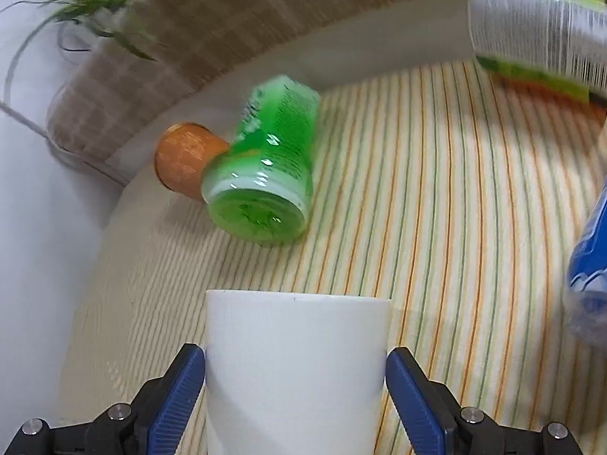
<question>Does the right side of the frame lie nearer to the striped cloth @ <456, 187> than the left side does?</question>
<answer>yes</answer>
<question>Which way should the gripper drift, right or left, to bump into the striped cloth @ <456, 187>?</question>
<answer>right</answer>
